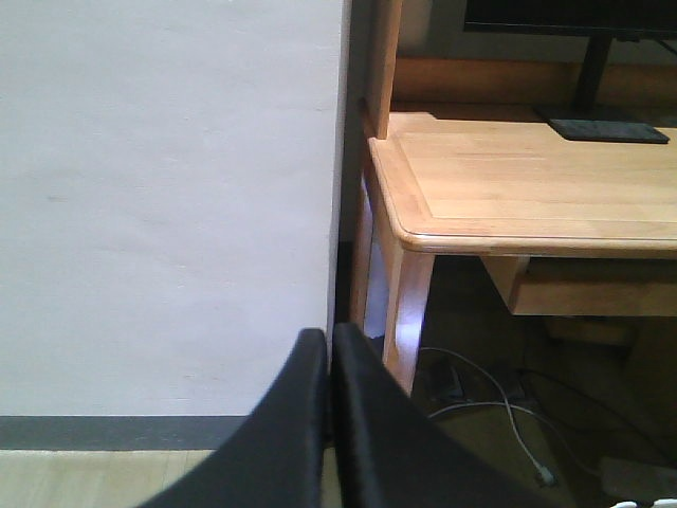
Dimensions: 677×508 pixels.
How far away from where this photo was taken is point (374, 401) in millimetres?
85

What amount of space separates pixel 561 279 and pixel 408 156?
285mm

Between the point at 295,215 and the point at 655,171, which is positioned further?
the point at 295,215

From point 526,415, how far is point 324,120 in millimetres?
829

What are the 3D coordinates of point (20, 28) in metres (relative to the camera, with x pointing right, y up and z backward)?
(-0.416, 0.279, -0.715)

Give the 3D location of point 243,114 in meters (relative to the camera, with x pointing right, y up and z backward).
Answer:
(-0.125, 0.178, -0.789)

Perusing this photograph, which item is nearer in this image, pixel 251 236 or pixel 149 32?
pixel 149 32

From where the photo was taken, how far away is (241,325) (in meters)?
0.988

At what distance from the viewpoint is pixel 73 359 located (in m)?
1.011

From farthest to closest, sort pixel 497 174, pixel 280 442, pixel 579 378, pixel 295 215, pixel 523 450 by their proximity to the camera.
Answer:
pixel 579 378 > pixel 523 450 > pixel 295 215 > pixel 497 174 > pixel 280 442

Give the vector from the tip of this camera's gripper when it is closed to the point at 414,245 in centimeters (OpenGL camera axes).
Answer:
(8.9, 1.8, -42.1)

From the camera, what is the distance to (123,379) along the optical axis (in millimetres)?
1042

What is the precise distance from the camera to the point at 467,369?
50.26 inches

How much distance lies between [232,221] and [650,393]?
1051mm

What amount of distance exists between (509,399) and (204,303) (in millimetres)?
731

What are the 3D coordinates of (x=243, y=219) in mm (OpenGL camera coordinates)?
(-140, 23, -878)

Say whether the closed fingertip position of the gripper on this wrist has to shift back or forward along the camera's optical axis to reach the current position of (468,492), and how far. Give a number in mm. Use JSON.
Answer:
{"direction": "back", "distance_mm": 66}

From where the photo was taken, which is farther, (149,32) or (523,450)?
(523,450)

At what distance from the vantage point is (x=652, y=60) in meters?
1.019

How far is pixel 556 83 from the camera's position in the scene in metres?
1.001

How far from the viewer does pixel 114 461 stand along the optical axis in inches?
42.93

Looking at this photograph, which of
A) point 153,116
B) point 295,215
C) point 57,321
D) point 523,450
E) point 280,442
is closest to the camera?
point 280,442

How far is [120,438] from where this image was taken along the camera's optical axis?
1109 mm

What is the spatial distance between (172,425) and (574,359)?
99.0cm

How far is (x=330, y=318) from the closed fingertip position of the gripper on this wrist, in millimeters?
791

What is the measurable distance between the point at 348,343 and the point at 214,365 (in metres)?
0.996

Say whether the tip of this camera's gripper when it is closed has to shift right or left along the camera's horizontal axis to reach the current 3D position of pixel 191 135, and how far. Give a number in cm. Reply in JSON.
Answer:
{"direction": "left", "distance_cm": 20.7}
